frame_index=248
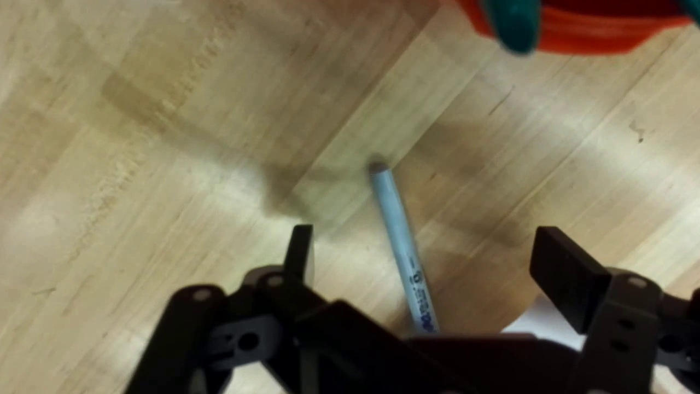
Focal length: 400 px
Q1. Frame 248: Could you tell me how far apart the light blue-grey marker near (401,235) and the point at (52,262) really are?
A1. roughly 5.9 in

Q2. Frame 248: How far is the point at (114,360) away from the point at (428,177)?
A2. roughly 6.7 in

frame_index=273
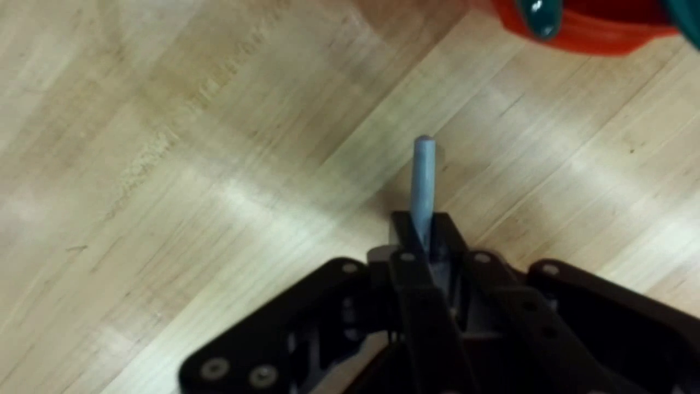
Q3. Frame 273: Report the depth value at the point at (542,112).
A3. roughly 7.0 in

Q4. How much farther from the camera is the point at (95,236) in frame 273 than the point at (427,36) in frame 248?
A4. 1.6 in

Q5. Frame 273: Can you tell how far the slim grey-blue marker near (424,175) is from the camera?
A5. roughly 6.3 in

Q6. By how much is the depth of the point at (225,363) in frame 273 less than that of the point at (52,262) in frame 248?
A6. 3.6 in

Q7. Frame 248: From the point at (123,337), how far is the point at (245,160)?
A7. roughly 4.1 in

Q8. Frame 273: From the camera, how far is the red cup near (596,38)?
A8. roughly 3.6 in

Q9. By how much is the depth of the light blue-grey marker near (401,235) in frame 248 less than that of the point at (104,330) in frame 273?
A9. 1.5 in

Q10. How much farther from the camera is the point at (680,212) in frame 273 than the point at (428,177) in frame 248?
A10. 1.0 in

